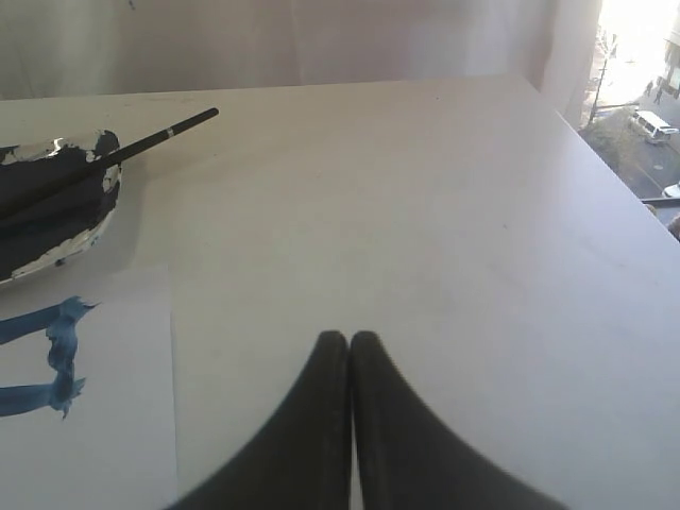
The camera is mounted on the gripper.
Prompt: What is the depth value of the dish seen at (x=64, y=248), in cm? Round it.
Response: about 40 cm

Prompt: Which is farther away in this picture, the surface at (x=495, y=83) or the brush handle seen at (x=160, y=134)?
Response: the surface at (x=495, y=83)

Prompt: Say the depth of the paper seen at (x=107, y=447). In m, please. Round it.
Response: about 0.28 m

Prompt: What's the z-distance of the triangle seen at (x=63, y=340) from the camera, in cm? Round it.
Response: about 34 cm

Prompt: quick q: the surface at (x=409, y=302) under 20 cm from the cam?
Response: no

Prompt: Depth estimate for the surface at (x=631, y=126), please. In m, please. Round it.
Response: about 2.27 m

